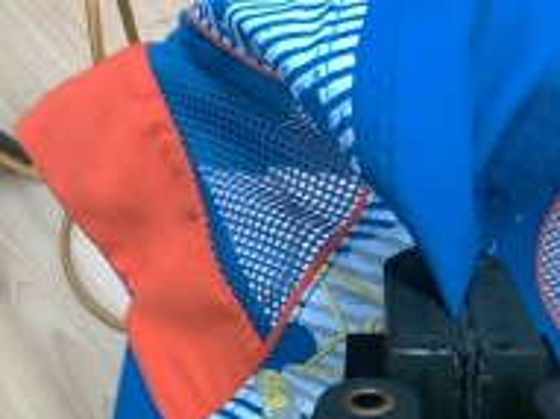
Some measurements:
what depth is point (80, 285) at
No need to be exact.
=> around 43 cm
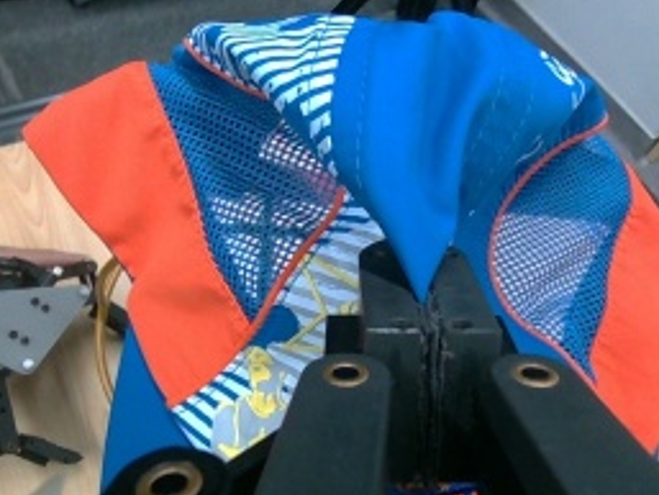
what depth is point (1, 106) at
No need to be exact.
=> around 138 cm
